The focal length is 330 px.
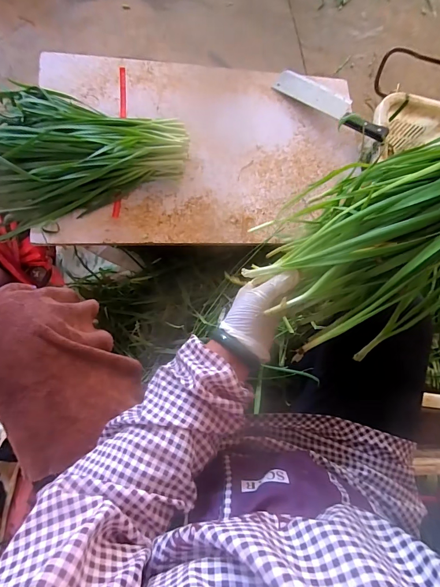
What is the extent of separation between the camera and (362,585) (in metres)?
0.211

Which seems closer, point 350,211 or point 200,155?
point 350,211

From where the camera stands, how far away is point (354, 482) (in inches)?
16.64

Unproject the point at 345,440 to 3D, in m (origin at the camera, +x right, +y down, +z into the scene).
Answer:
(0.174, 0.203, 0.456)

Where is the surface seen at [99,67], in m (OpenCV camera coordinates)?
(-0.247, -0.460, 0.673)

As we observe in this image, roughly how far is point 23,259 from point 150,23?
0.903 m

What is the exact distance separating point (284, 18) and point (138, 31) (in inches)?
21.14

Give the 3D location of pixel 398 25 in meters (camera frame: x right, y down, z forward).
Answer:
(0.674, -1.013, 1.249)

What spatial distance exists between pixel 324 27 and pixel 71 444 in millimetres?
1525

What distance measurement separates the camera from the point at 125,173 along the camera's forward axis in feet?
1.942

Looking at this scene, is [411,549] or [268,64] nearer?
[411,549]

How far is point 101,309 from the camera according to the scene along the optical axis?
807mm

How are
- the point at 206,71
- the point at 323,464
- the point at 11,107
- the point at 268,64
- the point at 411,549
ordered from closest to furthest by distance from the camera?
the point at 411,549 → the point at 323,464 → the point at 11,107 → the point at 206,71 → the point at 268,64

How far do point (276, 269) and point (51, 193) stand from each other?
0.442 metres

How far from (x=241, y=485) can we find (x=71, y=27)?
4.603ft

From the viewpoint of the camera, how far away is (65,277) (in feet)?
2.688

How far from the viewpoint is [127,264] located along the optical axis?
2.504 feet

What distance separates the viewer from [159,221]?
633mm

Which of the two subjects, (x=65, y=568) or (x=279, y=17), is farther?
(x=279, y=17)

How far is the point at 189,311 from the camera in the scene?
2.250 ft

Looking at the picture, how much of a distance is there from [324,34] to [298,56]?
0.491 feet

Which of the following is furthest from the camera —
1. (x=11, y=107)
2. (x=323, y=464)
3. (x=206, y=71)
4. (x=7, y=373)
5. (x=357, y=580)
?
(x=206, y=71)

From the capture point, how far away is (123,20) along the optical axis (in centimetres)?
109.4
